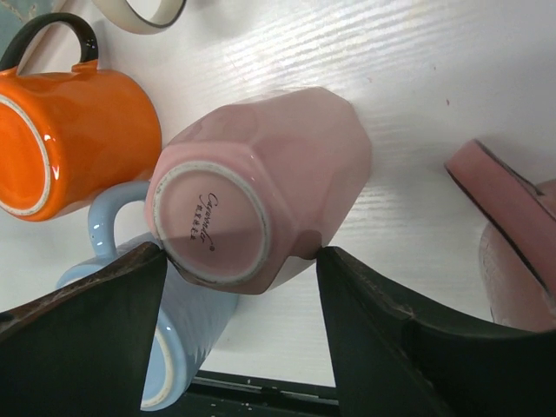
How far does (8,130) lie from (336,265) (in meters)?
0.19

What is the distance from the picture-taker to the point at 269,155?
4.41 inches

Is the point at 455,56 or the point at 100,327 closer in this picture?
the point at 100,327

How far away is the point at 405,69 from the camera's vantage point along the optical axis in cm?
19.6

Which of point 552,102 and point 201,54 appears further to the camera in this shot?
point 201,54

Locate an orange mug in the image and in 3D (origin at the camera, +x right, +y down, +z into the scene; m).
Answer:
(56,140), at (-0.115, -0.035, 0.183)

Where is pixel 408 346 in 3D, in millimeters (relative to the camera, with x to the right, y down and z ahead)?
(24, 26, 71)

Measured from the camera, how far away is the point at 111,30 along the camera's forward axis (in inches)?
9.51

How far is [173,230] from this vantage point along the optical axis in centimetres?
12.6

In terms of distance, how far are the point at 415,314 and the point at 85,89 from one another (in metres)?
0.21

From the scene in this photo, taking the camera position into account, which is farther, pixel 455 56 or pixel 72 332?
pixel 455 56

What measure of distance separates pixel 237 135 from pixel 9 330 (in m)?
0.08

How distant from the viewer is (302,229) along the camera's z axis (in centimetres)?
11.9

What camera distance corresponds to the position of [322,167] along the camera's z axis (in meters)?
0.13

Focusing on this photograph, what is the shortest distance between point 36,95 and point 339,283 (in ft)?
0.58

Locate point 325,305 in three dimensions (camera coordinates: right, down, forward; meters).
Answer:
(0.017, 0.035, 0.138)

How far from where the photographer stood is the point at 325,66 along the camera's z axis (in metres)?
0.21

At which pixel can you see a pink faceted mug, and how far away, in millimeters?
(255,186), 109 millimeters

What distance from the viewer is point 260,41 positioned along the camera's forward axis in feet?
0.70
